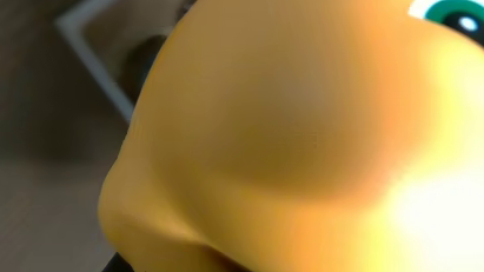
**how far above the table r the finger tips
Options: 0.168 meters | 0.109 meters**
0.168 meters

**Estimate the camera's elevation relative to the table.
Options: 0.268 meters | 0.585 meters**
0.268 meters

